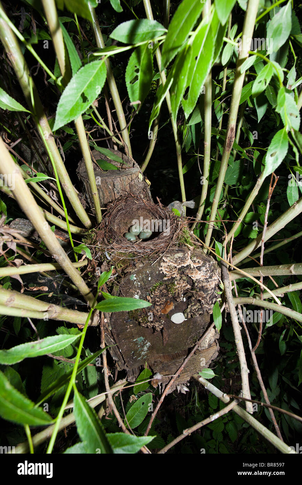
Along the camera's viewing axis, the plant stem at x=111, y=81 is 55.7 cm out.
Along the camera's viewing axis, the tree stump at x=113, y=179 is 57.7 cm out.
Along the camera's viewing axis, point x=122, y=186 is 59.7 cm out.
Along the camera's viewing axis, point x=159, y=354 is 50.3 cm out.
